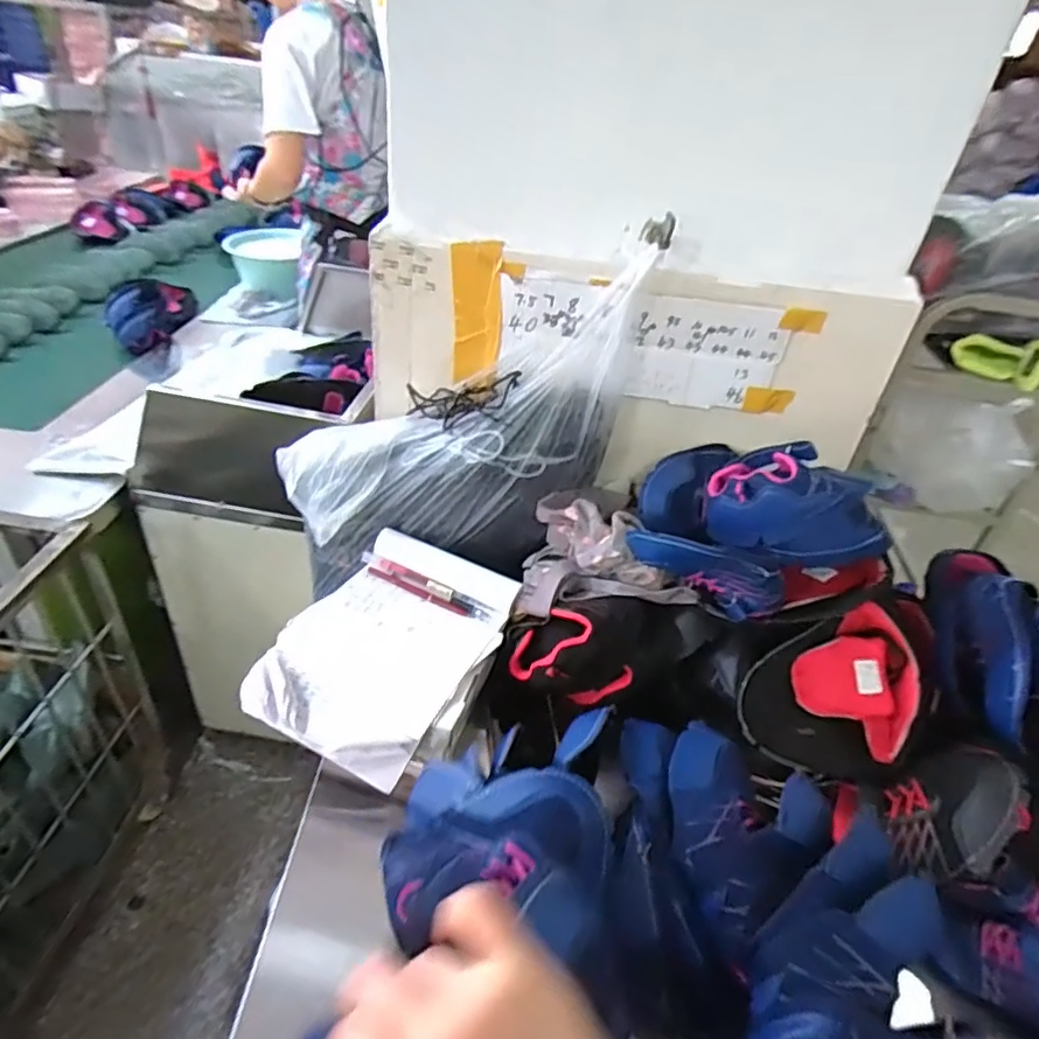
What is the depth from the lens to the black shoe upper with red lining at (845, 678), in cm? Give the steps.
Edges: (737, 694), (931, 694)
Actual size parallel to the image plane ≈ 20.8 cm
Apparent size = 931 − 737 = 194 px
Focal length ≈ 660 px
Distance = focal length × actual size / apparent size = 660 × 20.8 / 194 = 70.8 cm
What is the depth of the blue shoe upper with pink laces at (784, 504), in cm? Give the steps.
Edges: (704, 529), (886, 530)
Actual size parallel to the image plane ≈ 19.4 cm
Apparent size = √((886 − 704)² + (530 − 529)²) = 182 px
Distance = focal length × actual size / apparent size = 660 × 19.4 / 182 = 70.4 cm
